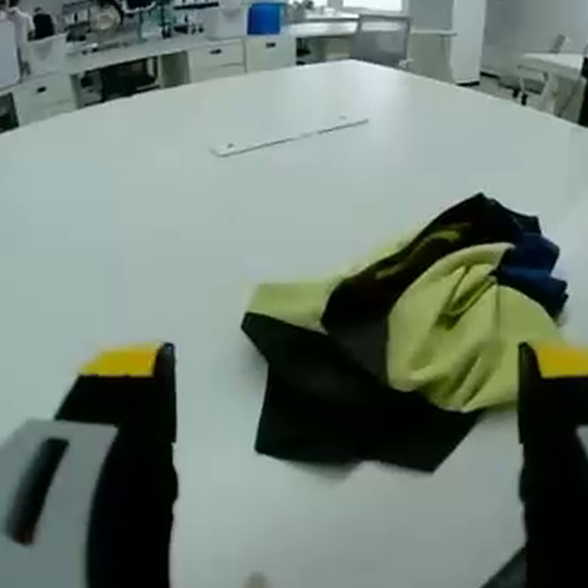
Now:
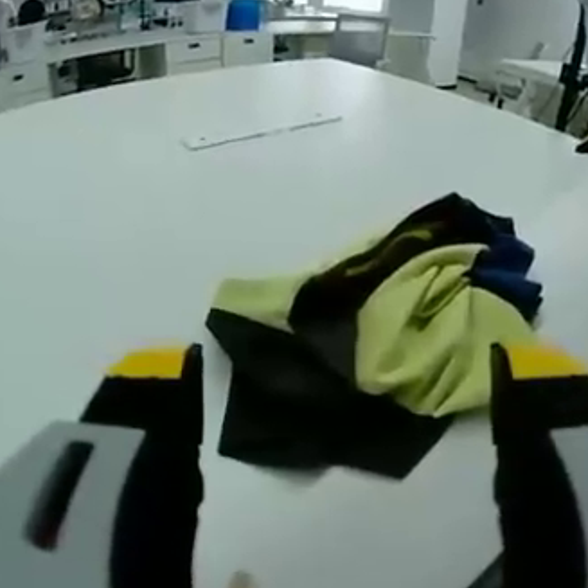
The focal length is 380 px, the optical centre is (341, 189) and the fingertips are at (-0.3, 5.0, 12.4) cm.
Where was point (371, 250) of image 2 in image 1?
[400, 253]
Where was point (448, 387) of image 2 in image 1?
[476, 384]
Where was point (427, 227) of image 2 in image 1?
[454, 228]
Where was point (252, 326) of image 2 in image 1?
[287, 328]
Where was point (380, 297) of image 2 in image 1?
[409, 298]
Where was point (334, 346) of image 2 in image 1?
[365, 346]
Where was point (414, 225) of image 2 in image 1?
[442, 226]
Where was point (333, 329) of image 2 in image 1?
[362, 331]
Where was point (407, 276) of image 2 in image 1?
[436, 276]
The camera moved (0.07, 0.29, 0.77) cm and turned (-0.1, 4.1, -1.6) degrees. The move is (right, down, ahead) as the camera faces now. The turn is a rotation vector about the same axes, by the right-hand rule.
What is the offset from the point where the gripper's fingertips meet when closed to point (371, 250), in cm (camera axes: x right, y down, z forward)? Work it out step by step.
Match in image 1: (400, 253)
Lens distortion: small
Corrected for the turn = (400, 253) rotated by (0.1, -4.1, 1.6) degrees = (371, 253)
Parallax in y = 253 - 250 = 3 px, too small to triangulate
Depth by eye ≈ 28.7 cm
Right of the camera = (x - centre x) · depth / focal length = (371 - 341) · 28.7 / 380 = 2.3 cm
Down from the camera = (y - centre y) · depth / focal length = (250 - 189) · 28.7 / 380 = 4.6 cm
From the fingertips = (right, down, depth) - fingertips = (2.3, 4.6, 28.7) - (-0.3, 5.0, 12.4) = (2.6, -0.4, 16.3) cm
Would closing now pinch that exact spot? no
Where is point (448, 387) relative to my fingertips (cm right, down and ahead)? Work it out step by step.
Match in image 1: (476, 384)
Lens distortion: too large to triangulate
Depth by eye ≈ 20.8 cm
Right of the camera ≈ 6.7 cm
Down from the camera ≈ 12.4 cm
From the fingertips = (right, down, depth) - fingertips = (6.7, 12.4, 20.8) - (-0.3, 5.0, 12.4) = (7.0, 7.4, 8.4) cm
Would closing now pinch that exact spot? no
